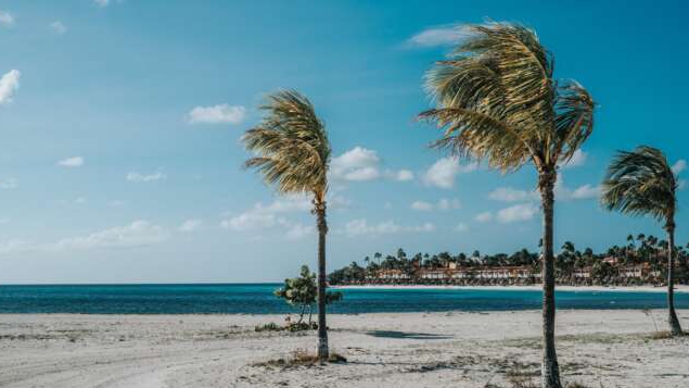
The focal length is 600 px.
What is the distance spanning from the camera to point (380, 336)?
25.1 m

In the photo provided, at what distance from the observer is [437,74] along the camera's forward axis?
38.5 feet

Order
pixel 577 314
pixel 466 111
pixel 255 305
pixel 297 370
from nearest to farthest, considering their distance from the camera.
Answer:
pixel 466 111, pixel 297 370, pixel 577 314, pixel 255 305

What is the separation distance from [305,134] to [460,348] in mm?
9073

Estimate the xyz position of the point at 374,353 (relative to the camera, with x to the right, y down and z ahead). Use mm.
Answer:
(897, 4739, 17850)

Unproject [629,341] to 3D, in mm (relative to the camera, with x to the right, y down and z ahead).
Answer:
(9615, 4969, 20480)

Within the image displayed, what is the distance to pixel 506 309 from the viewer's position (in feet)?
199

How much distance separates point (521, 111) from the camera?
1070 cm

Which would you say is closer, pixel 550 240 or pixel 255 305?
pixel 550 240

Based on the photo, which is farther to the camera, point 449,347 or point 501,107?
point 449,347

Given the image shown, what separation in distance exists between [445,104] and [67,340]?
1817 cm

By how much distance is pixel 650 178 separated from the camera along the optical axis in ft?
67.9

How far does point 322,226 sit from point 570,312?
36960mm

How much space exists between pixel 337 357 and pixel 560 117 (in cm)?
853

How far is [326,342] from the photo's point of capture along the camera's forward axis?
15931 mm

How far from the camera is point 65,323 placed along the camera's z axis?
109ft

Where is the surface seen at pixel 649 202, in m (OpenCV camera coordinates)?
(10.45, 0.29, 20.74)

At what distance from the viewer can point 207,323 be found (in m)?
34.0

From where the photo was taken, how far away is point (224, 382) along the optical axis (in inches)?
509

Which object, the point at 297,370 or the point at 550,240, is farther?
the point at 297,370

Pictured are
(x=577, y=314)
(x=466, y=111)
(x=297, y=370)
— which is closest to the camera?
(x=466, y=111)

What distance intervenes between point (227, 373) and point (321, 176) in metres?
5.37

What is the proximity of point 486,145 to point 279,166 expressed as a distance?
6.52 meters
